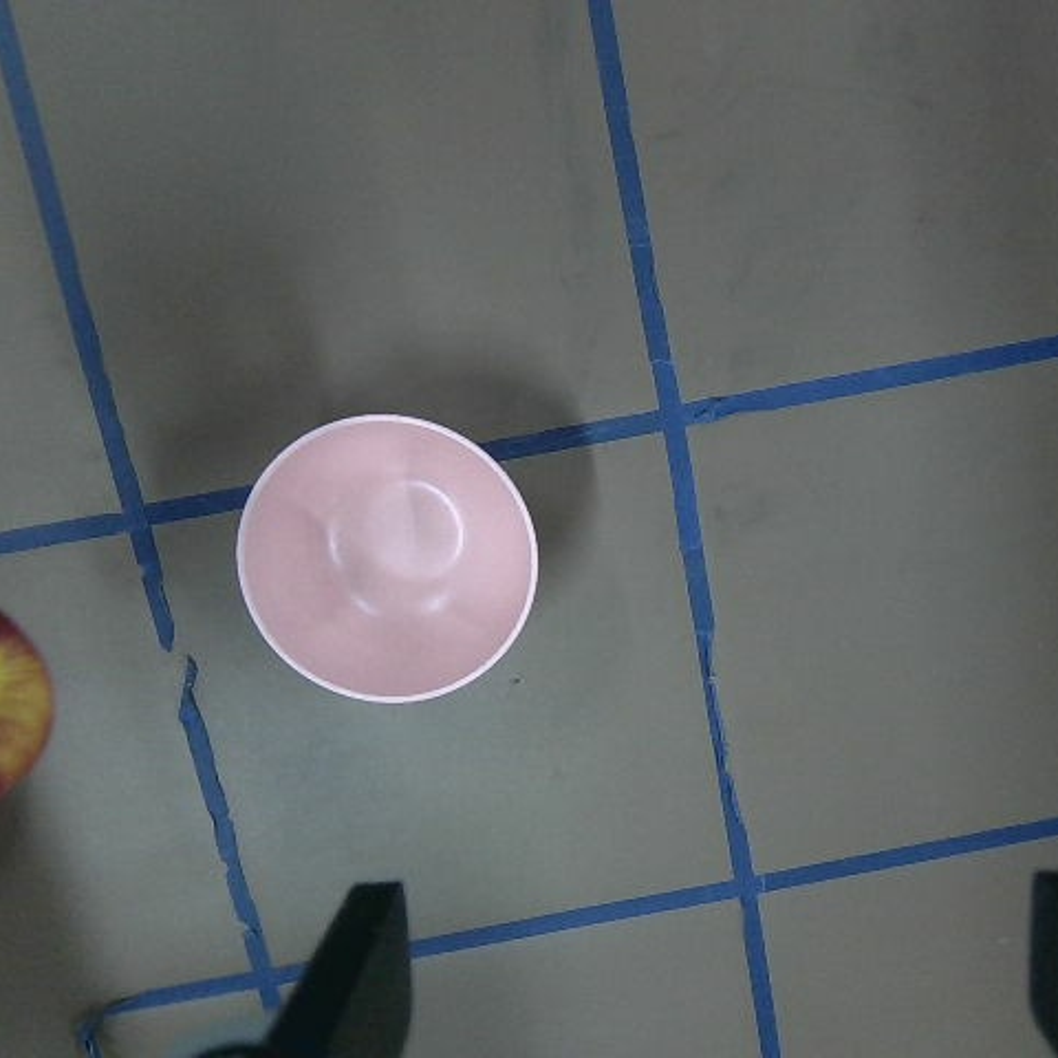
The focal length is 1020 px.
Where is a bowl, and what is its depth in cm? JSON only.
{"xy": [384, 541], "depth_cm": 46.1}
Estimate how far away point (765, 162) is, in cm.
43.7
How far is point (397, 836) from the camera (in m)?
0.494
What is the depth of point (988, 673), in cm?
49.2
